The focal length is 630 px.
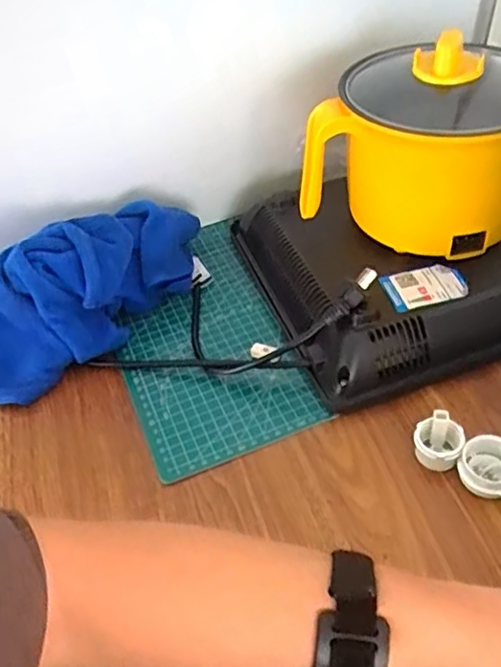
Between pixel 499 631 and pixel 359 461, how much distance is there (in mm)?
172

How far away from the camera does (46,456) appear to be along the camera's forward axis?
50.5 centimetres

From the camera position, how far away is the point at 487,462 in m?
0.438

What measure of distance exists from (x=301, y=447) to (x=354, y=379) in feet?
0.222

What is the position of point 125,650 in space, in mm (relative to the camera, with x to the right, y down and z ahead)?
(-60, 154, 311)

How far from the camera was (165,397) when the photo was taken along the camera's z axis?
20.85 inches

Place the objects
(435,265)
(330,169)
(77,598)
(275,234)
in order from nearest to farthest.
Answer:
(77,598) < (435,265) < (275,234) < (330,169)

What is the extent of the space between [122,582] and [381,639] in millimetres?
129

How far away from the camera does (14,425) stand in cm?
52.7

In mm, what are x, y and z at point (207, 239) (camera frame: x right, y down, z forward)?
(-46, -101, 673)

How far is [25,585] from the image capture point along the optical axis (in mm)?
282

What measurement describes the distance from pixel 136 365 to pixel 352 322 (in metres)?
0.195

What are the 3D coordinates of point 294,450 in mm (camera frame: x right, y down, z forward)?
(34, 89, 481)

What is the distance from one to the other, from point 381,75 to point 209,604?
0.439 m

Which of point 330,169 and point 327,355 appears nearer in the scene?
point 327,355

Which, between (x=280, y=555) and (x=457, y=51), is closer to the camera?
(x=280, y=555)

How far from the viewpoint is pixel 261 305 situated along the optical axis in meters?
0.590

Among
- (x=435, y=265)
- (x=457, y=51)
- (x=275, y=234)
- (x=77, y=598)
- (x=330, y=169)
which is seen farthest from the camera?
(x=330, y=169)

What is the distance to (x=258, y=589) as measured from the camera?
12.39 inches

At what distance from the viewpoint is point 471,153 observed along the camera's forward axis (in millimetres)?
439

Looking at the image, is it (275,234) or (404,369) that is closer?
(404,369)

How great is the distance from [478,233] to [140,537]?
0.357 metres

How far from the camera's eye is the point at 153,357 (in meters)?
0.561
